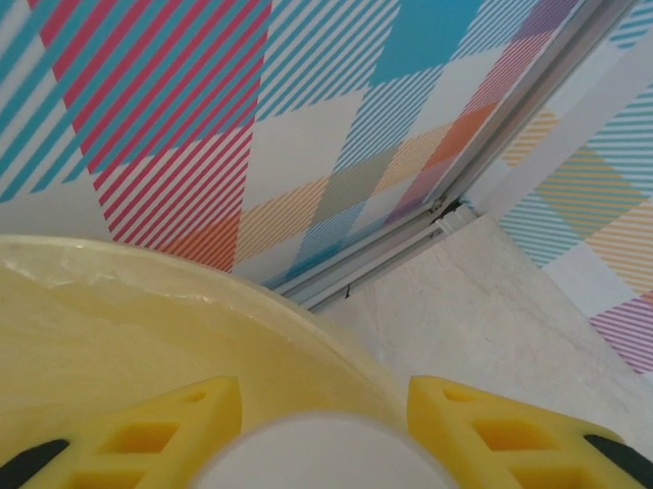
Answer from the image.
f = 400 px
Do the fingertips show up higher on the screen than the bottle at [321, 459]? yes
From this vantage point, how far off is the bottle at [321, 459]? around 61 mm
